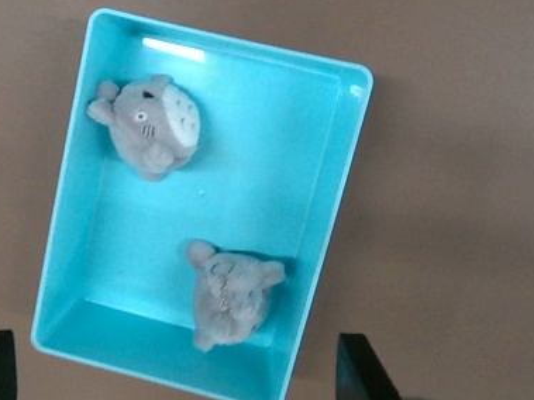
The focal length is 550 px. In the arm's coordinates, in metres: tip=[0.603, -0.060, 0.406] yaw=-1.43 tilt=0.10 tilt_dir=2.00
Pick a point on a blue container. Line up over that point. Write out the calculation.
Blue container: at (259, 188)
Spot straight below the gripper: (240, 171)
Error right in the image ≈ 0.021 m
Error up in the image ≈ -0.018 m
Image right, in the arm's axes = (cos(yaw), sin(yaw)) = (cos(-1.43), sin(-1.43)) = (0.140, -0.990)
Image up, in the arm's axes = (-sin(yaw), cos(yaw)) = (0.990, 0.140)
Move = error right × image right + error up × image up = 0.021 × (0.140, -0.990) + (-0.018) × (0.990, 0.140) = (-0.015, -0.023) m
Target = tip + move = (0.603, -0.060) + (-0.015, -0.023) = (0.588, -0.083) m
Length of the move = √((-0.015)² + (-0.023)²) = 0.027 m
Already lined up (within 0.02 m)? 0.027 ≥ 0.02, so no
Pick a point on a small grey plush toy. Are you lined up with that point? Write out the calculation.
Small grey plush toy: at (151, 117)
Spot straight below the gripper: (240, 171)
Error right in the image ≈ -0.074 m
Error up in the image ≈ 0.060 m
Image right, in the arm's axes = (cos(yaw), sin(yaw)) = (cos(-1.43), sin(-1.43)) = (0.140, -0.990)
Image up, in the arm's axes = (-sin(yaw), cos(yaw)) = (0.990, 0.140)
Move = error right × image right + error up × image up = -0.074 × (0.140, -0.990) + 0.060 × (0.990, 0.140) = (0.049, 0.082) m
Target = tip + move = (0.603, -0.060) + (0.049, 0.082) = (0.652, 0.022) m
Length of the move = √(0.049² + 0.082²) = 0.096 m
Lined up (within 0.02 m)? 0.096 ≥ 0.02, so no
